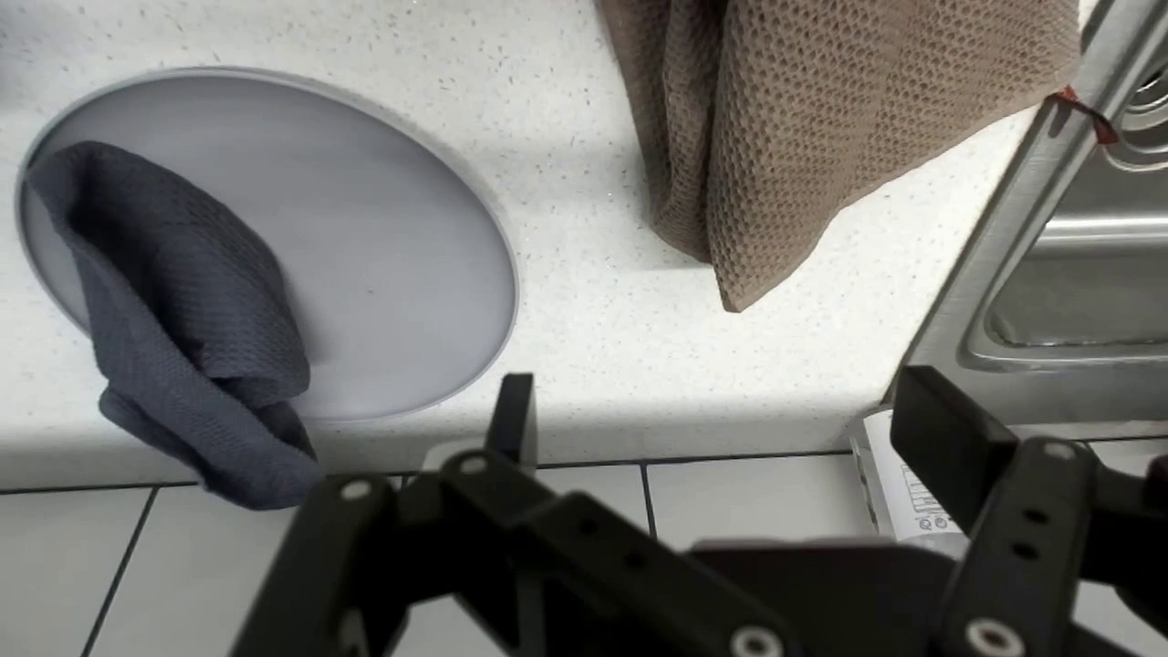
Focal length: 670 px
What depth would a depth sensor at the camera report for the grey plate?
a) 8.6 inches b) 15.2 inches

b) 15.2 inches

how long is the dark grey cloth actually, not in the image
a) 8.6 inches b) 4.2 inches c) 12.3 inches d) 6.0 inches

a) 8.6 inches

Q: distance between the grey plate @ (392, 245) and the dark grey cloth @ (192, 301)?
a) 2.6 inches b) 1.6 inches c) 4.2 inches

c) 4.2 inches

